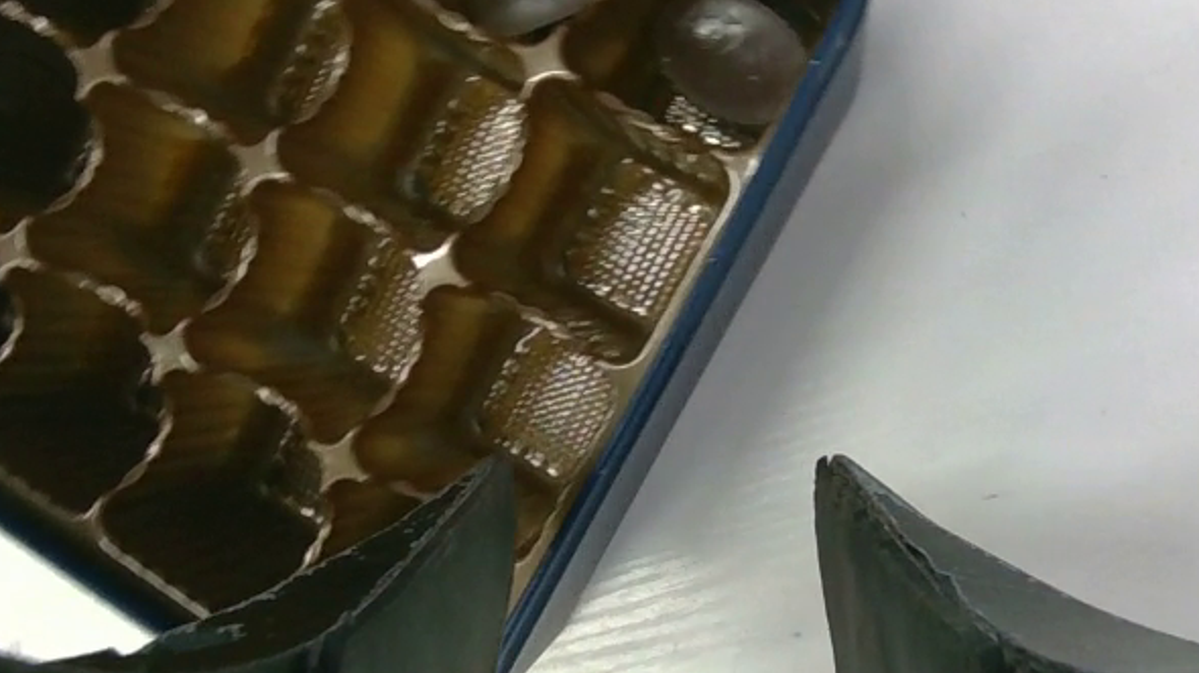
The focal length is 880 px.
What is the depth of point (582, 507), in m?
0.159
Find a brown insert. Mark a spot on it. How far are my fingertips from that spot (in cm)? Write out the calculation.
Where the fingertips would meet: pixel (662, 472), depth ≈ 15.0 cm
Brown insert: pixel (153, 228), depth ≈ 20.8 cm
Ahead = object depth − fingertip depth = 20.8 − 15.0 = 5.8 cm
Right of the fingertips ≈ -12.2 cm
Down from the fingertips ≈ -5.1 cm
Total distance = √(ahead² + right² + down²) = √(5.8² + (-12.2)² + (-5.1)²) = 14.4 cm
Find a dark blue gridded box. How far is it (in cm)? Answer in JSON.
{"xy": [279, 247], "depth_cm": 18.8}
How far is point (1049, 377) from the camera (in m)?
0.194
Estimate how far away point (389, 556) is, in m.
0.098
